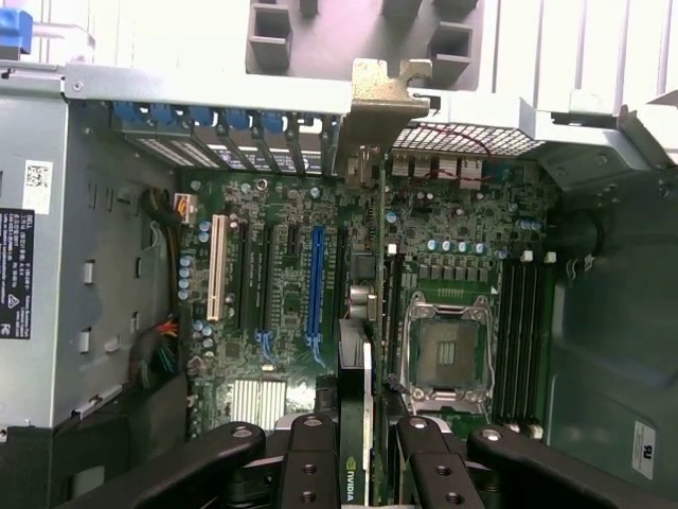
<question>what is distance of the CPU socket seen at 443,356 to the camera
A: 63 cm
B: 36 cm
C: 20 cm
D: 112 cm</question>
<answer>B: 36 cm</answer>
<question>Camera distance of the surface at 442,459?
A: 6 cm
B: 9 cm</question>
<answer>B: 9 cm</answer>
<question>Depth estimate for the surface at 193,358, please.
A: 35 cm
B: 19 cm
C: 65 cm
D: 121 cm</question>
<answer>A: 35 cm</answer>
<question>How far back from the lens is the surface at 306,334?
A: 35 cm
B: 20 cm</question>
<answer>A: 35 cm</answer>
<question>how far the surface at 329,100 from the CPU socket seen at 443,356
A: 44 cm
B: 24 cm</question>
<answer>B: 24 cm</answer>
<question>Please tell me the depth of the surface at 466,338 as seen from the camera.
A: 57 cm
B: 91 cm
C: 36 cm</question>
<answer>C: 36 cm</answer>
